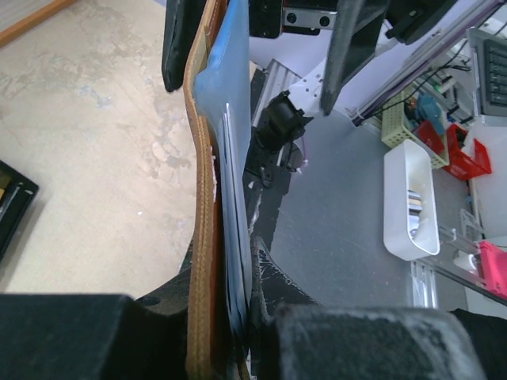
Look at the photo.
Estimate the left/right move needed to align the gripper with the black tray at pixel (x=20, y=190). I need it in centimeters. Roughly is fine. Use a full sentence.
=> The side-to-side move that centers the gripper on the black tray at pixel (x=20, y=190) is 31 centimeters to the left.
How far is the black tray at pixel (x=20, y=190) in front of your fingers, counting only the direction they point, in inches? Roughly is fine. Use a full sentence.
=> The fingertips would draw even with the black tray at pixel (x=20, y=190) after a forward move of 8 inches.
